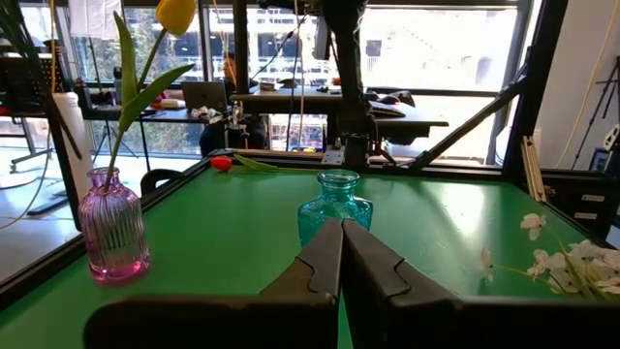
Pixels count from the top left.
Centering the tool tip on the pink vase at (110, 209) calls for a sideways translation of 232 millimeters left.
Moving straight along its axis, the tool tip reaches the level of the pink vase at (110, 209) after 212 millimeters.
